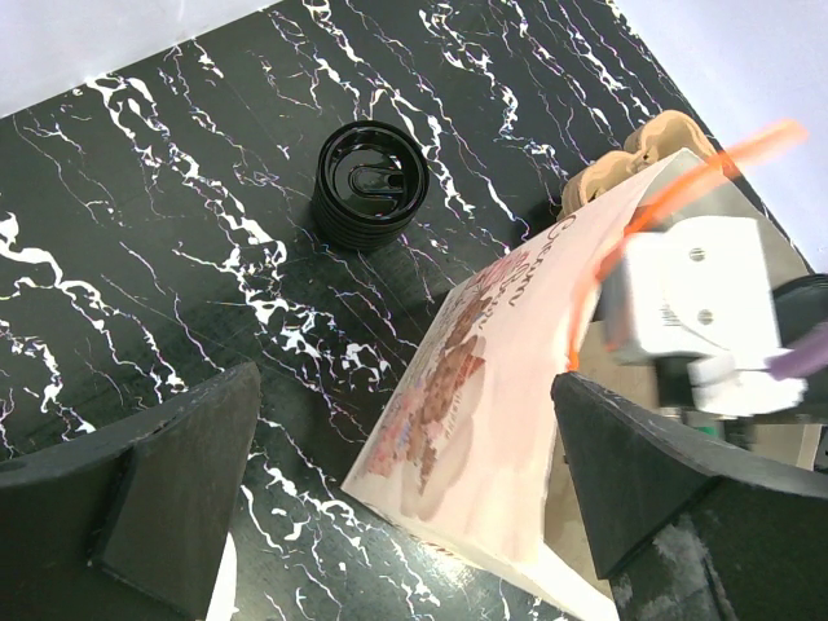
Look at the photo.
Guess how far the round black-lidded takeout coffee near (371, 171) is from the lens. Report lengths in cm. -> 41.8cm
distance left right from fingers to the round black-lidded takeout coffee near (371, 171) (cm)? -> left 3.6cm
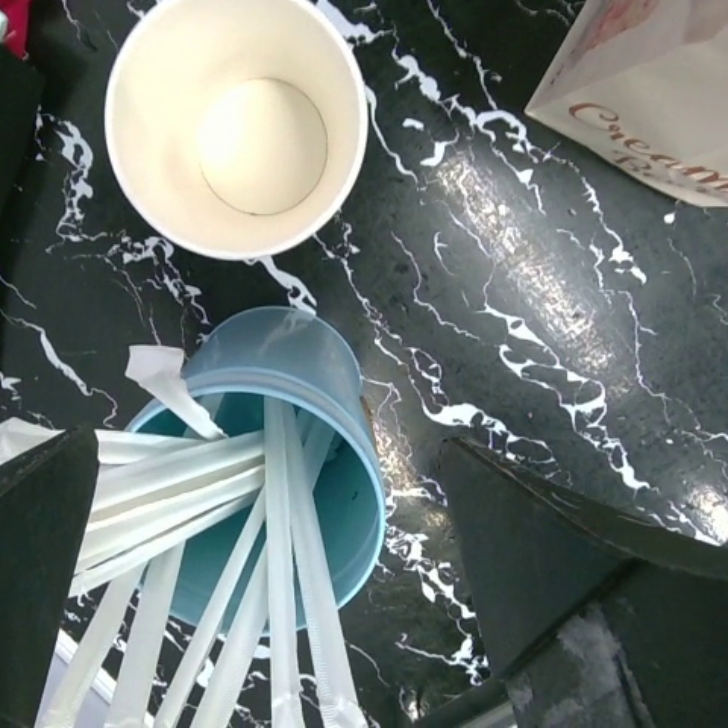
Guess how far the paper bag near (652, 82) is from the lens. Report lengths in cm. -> 20.9cm
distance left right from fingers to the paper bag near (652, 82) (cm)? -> right 13.4cm
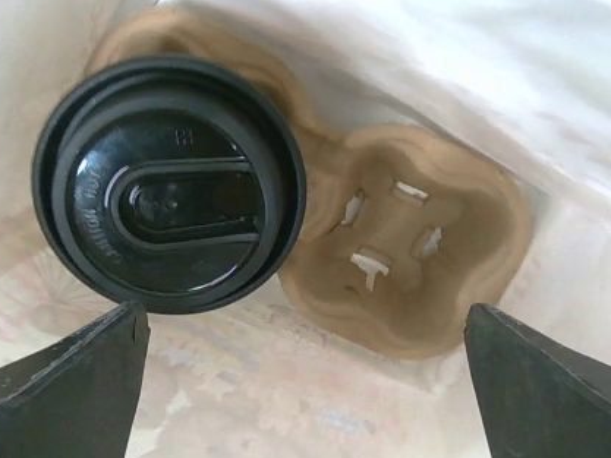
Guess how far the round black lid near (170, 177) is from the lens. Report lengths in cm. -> 18.4cm
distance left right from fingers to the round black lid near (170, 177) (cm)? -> left 4.3cm
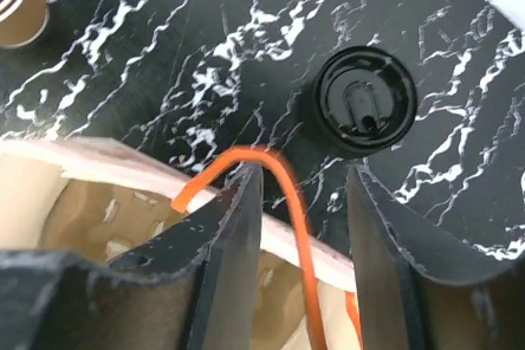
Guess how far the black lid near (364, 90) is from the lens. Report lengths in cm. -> 40.5cm
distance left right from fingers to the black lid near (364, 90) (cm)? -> right 5.1cm
